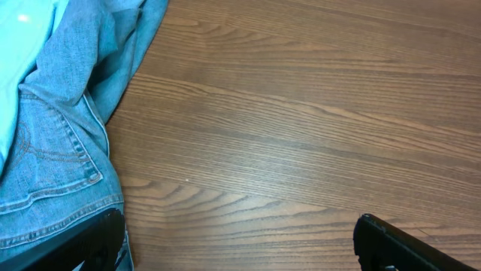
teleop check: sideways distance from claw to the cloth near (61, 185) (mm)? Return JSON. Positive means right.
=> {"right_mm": -212}
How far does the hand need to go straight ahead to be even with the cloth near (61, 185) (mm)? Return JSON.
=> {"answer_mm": 159}
